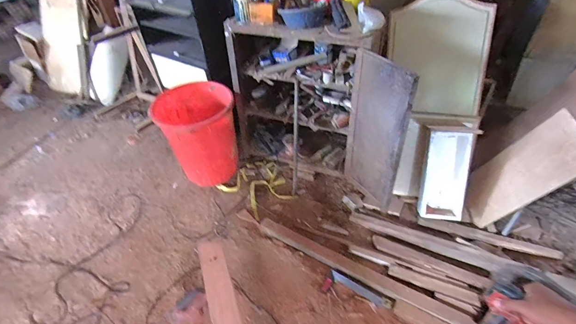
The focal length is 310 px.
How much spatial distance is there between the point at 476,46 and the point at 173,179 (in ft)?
6.997

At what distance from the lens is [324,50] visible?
1.752m

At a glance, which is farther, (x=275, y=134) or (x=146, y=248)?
(x=275, y=134)

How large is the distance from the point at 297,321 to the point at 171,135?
1.188 metres

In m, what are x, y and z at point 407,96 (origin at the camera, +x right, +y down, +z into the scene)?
(0.475, -0.258, 1.216)

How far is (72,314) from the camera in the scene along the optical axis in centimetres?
147.1

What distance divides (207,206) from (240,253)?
41.8 centimetres

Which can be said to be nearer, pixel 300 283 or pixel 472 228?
pixel 300 283

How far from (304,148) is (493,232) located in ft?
3.905

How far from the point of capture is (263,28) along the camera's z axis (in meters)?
1.567

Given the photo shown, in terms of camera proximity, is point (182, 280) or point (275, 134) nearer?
point (182, 280)

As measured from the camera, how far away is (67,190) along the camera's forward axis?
82.82 inches

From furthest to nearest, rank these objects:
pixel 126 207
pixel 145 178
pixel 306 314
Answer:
pixel 145 178
pixel 126 207
pixel 306 314

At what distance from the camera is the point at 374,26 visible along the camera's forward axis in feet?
4.677

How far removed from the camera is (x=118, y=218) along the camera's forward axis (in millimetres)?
1905

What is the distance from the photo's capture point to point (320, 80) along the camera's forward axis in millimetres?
1714

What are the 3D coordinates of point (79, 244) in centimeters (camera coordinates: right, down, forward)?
(-118.0, 46.6, 177.4)

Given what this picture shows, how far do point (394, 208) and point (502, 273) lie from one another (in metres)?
0.605

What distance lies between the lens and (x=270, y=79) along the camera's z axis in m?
1.801

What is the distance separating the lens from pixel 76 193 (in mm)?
2083

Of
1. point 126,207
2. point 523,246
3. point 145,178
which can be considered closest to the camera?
point 523,246

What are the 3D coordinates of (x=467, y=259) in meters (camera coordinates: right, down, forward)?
(0.934, 0.508, 1.581)

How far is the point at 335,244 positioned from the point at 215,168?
895 mm
